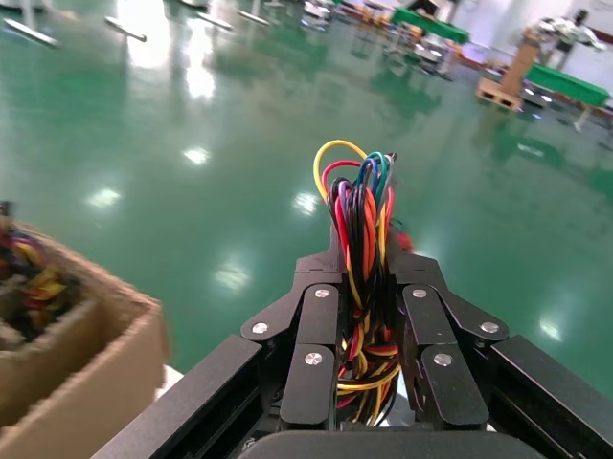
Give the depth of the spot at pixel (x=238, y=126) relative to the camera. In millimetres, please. The depth is 2893 mm.
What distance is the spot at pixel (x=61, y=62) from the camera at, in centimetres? 298.6 cm or so.
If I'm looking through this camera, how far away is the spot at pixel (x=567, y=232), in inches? It's roughly 111.9 in from the lens.
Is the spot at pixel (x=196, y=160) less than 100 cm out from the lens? no
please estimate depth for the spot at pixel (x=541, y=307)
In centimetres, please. Depth: 216.3 cm.
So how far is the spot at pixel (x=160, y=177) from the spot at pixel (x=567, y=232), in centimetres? 270.5 cm
